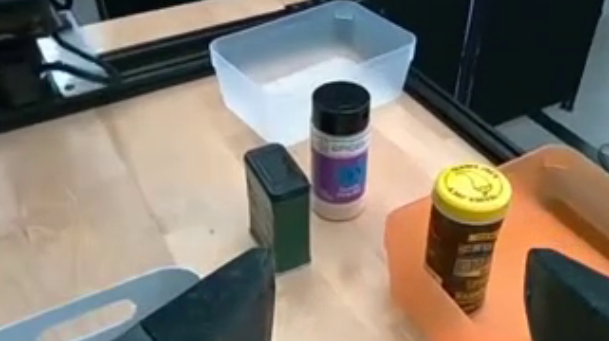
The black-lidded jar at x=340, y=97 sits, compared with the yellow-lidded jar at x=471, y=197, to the left in the photo.
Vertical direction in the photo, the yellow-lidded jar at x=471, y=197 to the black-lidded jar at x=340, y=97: up.
